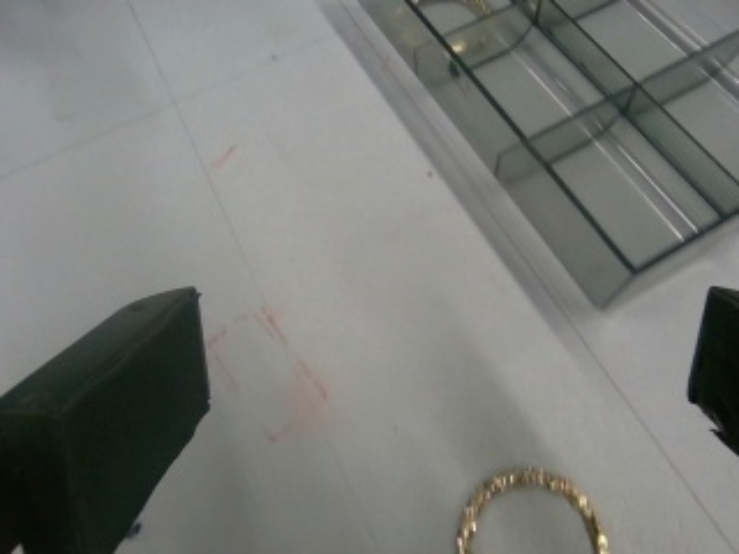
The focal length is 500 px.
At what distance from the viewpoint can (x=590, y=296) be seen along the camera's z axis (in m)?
0.17

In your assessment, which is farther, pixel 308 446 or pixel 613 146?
pixel 613 146

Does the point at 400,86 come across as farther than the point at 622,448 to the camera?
Yes

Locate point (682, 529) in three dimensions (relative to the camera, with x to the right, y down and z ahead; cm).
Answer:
(9.4, 7.6, 14.3)

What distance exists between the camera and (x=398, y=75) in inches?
8.78

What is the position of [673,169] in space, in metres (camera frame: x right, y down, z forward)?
(0.118, -0.042, 0.187)

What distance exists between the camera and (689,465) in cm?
15.0

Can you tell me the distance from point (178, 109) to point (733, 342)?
22.5 centimetres

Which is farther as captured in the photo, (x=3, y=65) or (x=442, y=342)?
(x=3, y=65)

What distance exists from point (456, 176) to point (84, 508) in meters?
0.17

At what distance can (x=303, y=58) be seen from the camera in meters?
0.23

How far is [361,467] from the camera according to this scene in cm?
16.2

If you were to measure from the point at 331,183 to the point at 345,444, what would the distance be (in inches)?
3.98

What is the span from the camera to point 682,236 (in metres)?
0.18

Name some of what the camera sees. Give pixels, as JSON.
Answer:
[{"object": "gold chain ring", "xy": [534, 513]}]

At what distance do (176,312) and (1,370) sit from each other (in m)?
0.15

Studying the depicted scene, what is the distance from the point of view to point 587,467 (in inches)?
6.02

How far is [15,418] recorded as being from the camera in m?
0.06
